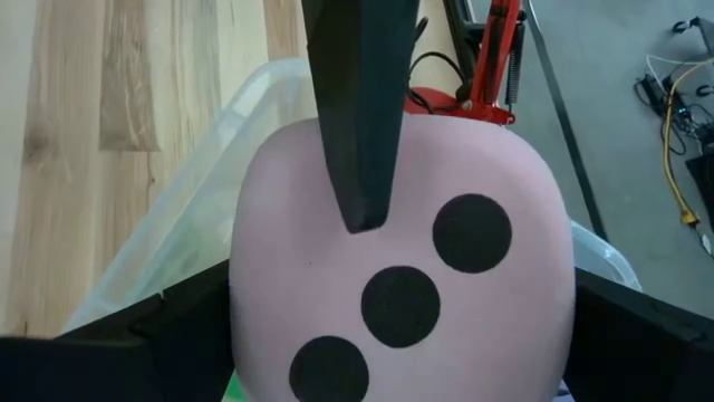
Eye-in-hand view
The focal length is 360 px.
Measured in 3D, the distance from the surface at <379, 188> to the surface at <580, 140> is 86.6 inches.
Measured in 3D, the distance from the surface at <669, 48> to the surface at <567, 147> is 62.1 inches.
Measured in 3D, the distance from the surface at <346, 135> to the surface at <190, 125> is 11.2 inches.
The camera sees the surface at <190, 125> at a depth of 12.0 inches.
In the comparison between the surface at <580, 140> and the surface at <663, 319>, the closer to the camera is the surface at <663, 319>.
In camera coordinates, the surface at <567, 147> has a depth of 72.3 inches.
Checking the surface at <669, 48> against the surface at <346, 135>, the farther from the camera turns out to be the surface at <669, 48>.
